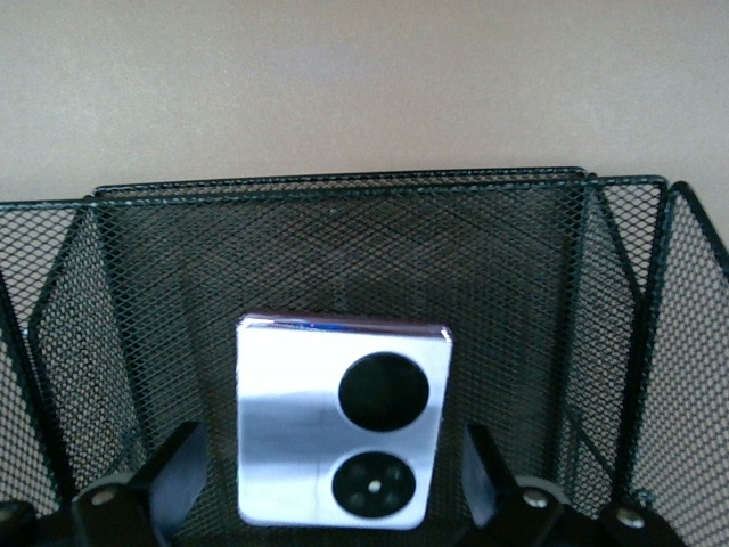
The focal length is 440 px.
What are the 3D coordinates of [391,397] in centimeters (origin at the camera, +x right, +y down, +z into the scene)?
(0.8, 4.2, 15.3)

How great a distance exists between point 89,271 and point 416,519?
0.600 ft

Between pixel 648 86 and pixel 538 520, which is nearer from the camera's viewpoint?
pixel 538 520

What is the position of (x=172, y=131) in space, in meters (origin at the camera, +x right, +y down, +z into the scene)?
(-0.093, -0.068, 0.208)

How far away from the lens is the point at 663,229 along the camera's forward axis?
0.502ft

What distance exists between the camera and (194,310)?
233mm

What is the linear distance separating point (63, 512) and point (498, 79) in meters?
0.225

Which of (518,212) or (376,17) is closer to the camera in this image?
(376,17)

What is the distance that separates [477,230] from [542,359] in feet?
0.276

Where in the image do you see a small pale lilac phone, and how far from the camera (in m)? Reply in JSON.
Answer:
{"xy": [342, 422], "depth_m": 0.156}

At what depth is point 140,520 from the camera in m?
0.098

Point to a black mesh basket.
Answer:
(342, 250)

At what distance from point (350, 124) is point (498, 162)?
0.075 meters

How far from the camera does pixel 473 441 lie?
13.3 cm

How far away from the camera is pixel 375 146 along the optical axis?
0.697 ft

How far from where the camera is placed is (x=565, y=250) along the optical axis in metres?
0.228

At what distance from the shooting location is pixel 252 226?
0.220 metres

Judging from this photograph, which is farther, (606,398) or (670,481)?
(606,398)

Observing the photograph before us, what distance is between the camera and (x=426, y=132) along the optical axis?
21.1 cm
